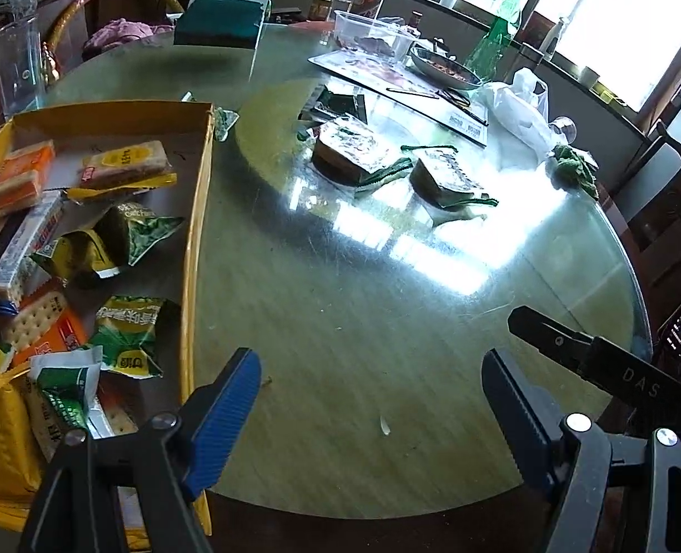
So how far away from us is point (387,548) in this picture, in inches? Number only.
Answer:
6.5
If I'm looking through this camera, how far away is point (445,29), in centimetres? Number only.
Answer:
121.7
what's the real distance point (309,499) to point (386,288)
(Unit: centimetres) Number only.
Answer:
17.7
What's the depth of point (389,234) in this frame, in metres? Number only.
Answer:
0.321
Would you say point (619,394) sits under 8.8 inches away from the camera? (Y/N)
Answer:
Y
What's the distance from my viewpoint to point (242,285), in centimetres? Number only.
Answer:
25.1
